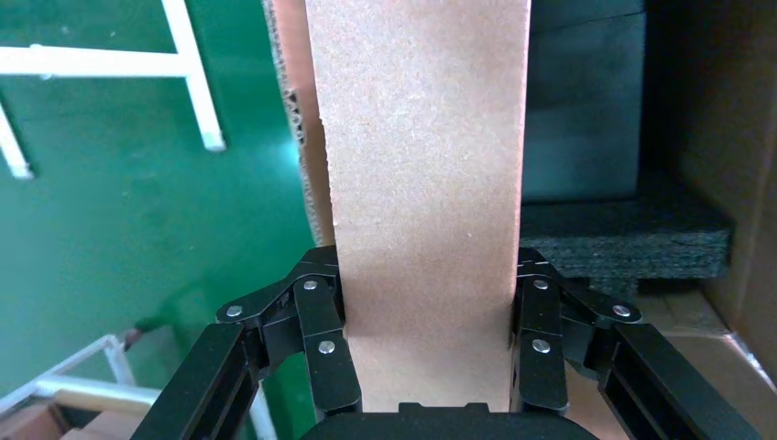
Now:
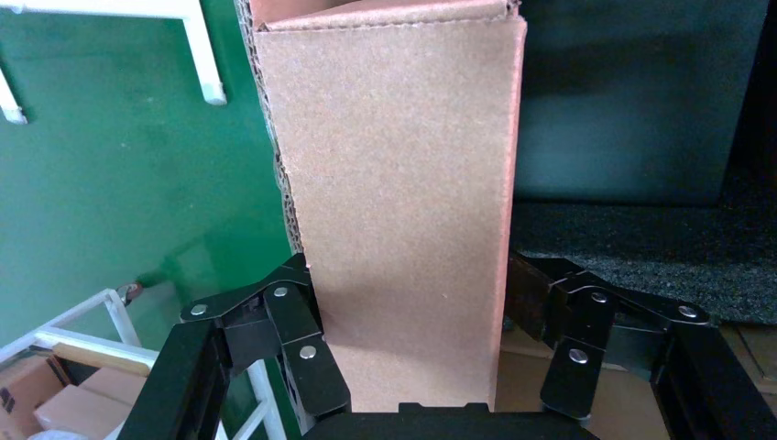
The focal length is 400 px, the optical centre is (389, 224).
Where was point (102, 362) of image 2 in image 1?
[104, 405]
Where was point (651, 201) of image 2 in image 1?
[587, 198]
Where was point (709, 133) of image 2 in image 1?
[620, 141]
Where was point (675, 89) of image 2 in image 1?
[590, 110]
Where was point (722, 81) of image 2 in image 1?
[621, 102]
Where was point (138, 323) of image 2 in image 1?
[137, 369]
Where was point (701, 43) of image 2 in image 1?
[602, 76]
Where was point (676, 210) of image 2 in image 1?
[604, 202]
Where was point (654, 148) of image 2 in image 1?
[582, 156]
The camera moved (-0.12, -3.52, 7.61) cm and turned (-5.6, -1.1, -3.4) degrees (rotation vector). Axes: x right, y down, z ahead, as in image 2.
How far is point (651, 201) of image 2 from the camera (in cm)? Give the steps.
Same point in image 1: (587, 198)
Lens distortion: small
With the camera's turn undone = (587, 198) rotated by (5.6, 1.1, 3.4) degrees = (601, 170)
Shift in x = 601 - 651 = -50 px
Pixels from centre = 601 - 389 = 212 px
Depth = (focal length * move right - pixels from centre * move ahead) / shift = (400 * (-0.12) - 212 * 7.61) / (-50) = (-48 - 1613.32) / (-50) = -1661.32 / (-50) = 33.2 cm
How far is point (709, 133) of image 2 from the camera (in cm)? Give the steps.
Same point in image 1: (620, 141)
Lens distortion: small
With the camera's turn undone = (620, 141) rotated by (5.6, 1.1, 3.4) degrees = (642, 113)
Shift in x = 642 - 709 = -67 px
Pixels from centre = 642 - 389 = 253 px
Depth = (focal length * move right - pixels from centre * move ahead) / shift = (400 * (-0.12) - 253 * 7.61) / (-67) = (-48 - 1925.33) / (-67) = -1973.33 / (-67) = 29.5 cm
